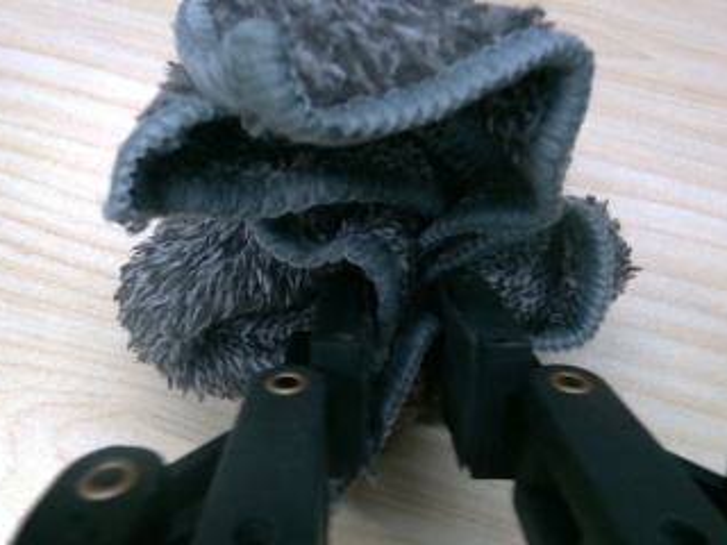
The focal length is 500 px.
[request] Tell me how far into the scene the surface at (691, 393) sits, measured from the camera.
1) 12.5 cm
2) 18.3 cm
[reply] 1)
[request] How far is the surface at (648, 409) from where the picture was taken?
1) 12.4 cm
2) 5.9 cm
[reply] 1)
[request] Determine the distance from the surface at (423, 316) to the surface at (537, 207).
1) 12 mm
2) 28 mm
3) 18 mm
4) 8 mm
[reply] 2)
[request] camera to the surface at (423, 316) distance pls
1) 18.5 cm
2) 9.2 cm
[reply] 2)
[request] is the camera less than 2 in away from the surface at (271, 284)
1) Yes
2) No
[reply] 2)
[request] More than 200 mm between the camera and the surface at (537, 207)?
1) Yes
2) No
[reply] 2)
